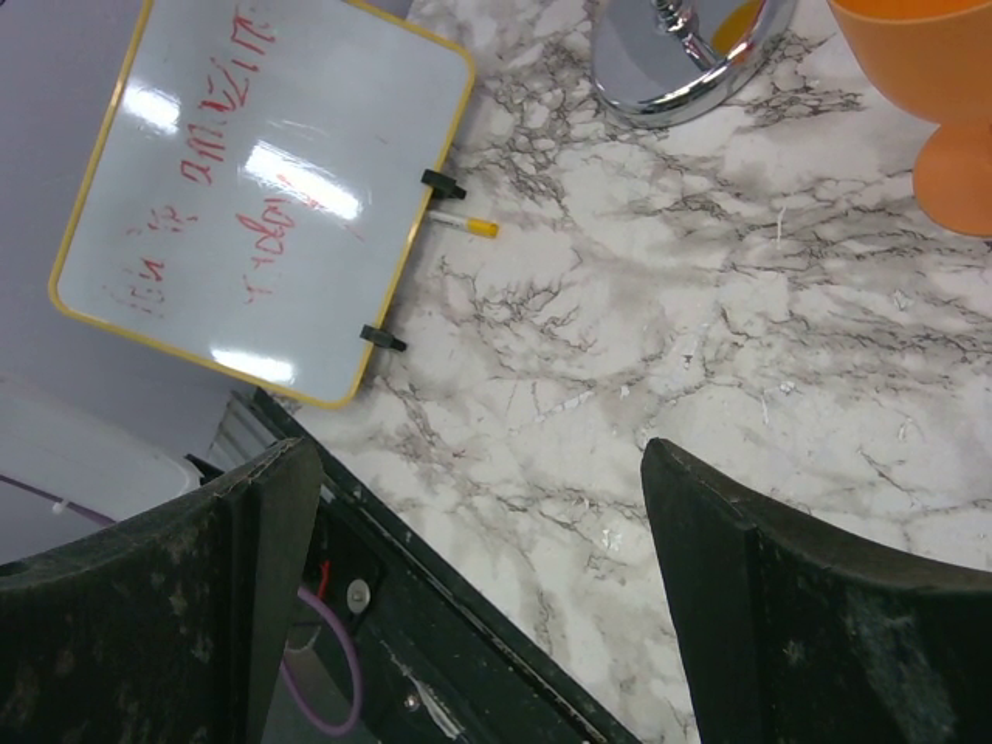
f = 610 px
From the camera's angle, does the marker seen at (473, 225) head right if it's pushed at the orange cup seen at (921, 50)?
(A) yes
(B) no
(A) yes
In a mirrored copy of this image, which would be further right, the orange cup seen at (921, 50) or the marker seen at (473, 225)?
(A) the orange cup
(B) the marker
(B) the marker
